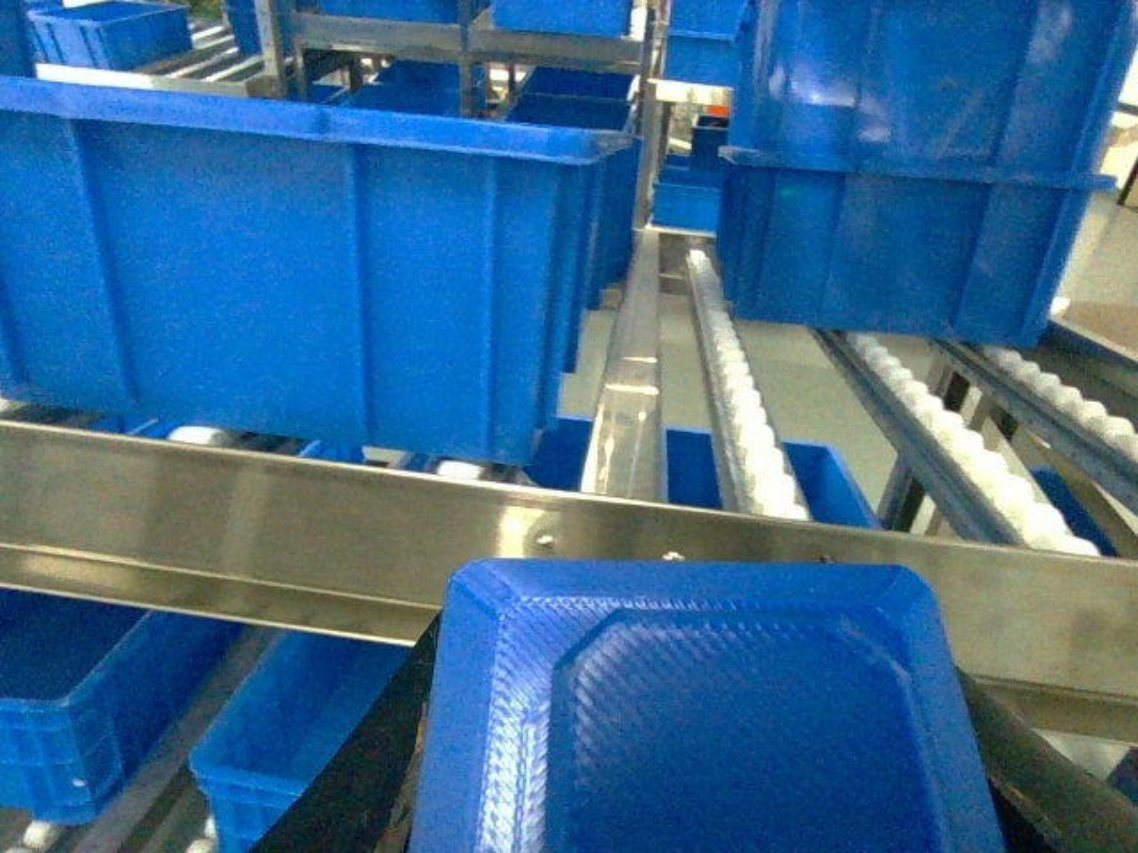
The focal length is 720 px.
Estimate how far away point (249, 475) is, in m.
0.334
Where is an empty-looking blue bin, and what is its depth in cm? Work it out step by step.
Position in the image: (352, 294)
Edges: (284, 434), (316, 105)
Size in the image = √((316 − 284)² + (434 − 105)²) = 331 px
Real size ≈ 17.1 cm
Distance = focal length × real size ÷ size in the image = 720 × 17.1 ÷ 331 = 37.2 cm
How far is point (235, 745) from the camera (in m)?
0.679
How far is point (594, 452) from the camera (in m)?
0.375
